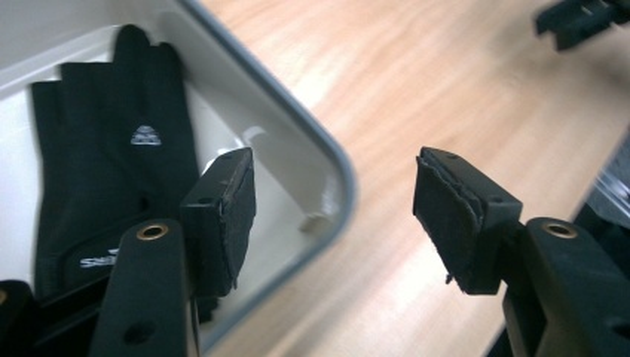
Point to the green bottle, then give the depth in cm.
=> I don't see a green bottle.
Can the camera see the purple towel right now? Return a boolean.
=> false
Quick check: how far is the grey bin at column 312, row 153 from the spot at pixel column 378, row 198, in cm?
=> 9.5 cm
